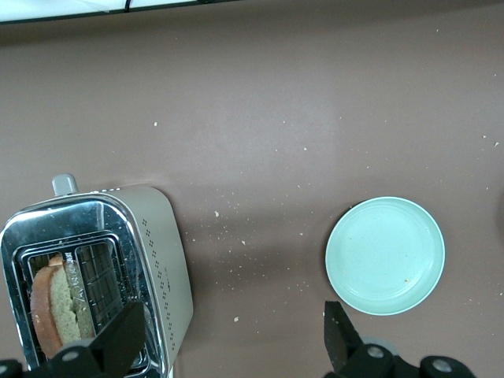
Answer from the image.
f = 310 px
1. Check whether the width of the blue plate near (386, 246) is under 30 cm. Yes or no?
Yes
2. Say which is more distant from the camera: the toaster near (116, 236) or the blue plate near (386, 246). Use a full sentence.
Between the blue plate near (386, 246) and the toaster near (116, 236), the one that lies farther from the camera is the blue plate.
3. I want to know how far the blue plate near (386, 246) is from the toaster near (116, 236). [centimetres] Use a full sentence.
From the blue plate near (386, 246) to the toaster near (116, 236) it is 41.9 cm.
